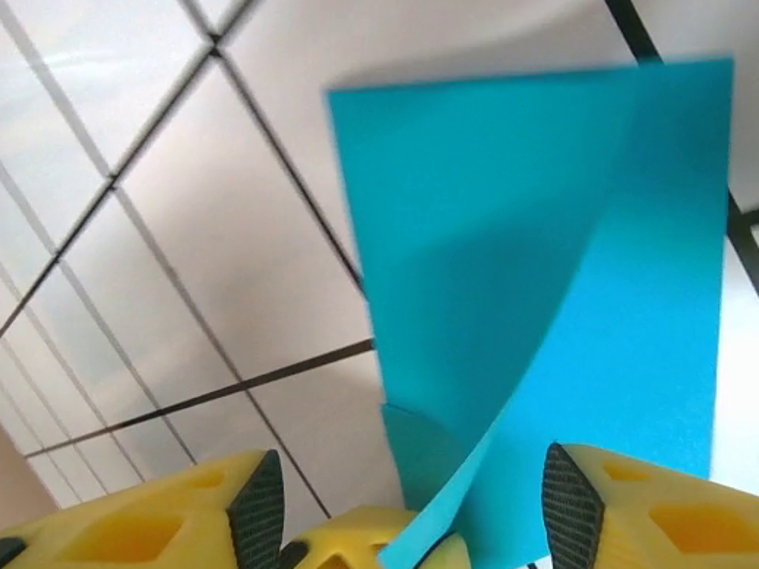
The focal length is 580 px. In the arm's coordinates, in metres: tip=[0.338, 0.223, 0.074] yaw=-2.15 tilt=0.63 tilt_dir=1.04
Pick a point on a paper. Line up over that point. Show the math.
Paper: pixel (538, 214)
Where the gripper would land: (563, 308)
Gap right in the picture ≈ -0.008 m
Gap up in the picture ≈ 0.023 m
Picture right, in the arm's axes = (cos(yaw), sin(yaw)) = (cos(-2.15), sin(-2.15)) = (-0.547, -0.837)
Picture up, in the arm's axes = (-sin(yaw), cos(yaw)) = (0.837, -0.547)
Move = gap right · picture right + gap up · picture up = -0.008 · (-0.547, -0.837) + 0.023 · (0.837, -0.547) = (0.024, -0.006) m
Goal = tip + move = (0.338, 0.223) + (0.024, -0.006) = (0.362, 0.217) m
Distance to move = √(0.024² + (-0.006)²) = 0.025 m
Lined up to begin with (within 0.02 m)? 0.025 ≥ 0.02, so no
